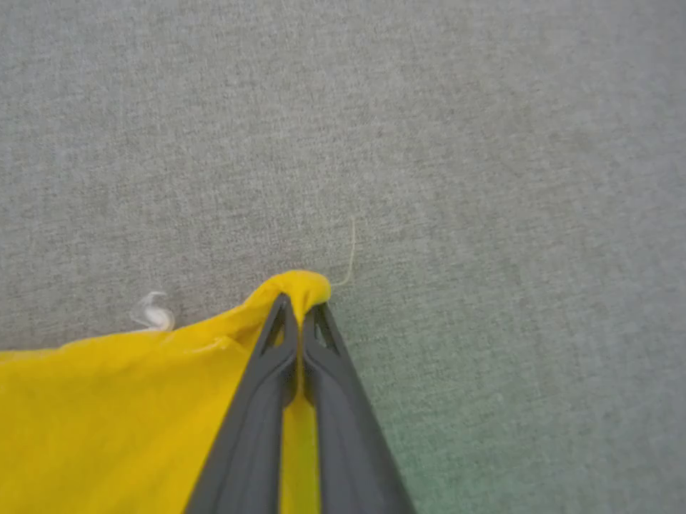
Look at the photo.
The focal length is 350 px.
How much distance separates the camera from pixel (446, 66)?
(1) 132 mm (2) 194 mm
(1)
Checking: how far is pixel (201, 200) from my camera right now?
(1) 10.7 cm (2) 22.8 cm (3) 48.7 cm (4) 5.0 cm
(1)
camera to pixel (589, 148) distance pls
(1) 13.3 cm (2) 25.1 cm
(1)
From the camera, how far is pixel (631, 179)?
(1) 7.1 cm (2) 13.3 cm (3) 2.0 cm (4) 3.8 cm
(2)
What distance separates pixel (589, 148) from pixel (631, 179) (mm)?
18 mm.
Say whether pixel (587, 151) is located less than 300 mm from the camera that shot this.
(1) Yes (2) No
(1)
